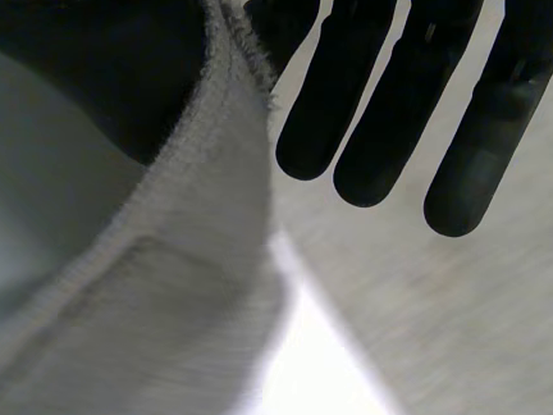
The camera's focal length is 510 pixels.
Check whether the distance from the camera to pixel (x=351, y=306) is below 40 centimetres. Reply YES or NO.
NO
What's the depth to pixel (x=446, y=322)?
I'd estimate 53.8 centimetres.
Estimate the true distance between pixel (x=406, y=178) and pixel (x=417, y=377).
My estimate is 22.3 centimetres.
